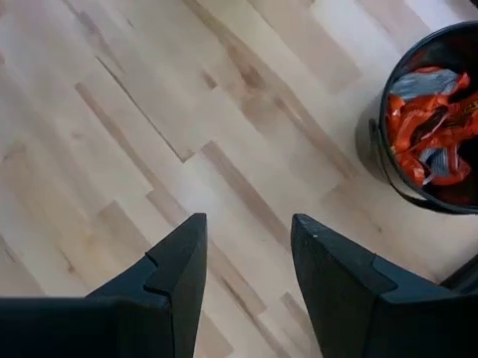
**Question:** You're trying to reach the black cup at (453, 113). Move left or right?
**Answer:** right

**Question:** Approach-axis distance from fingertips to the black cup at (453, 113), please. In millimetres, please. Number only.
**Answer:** 210

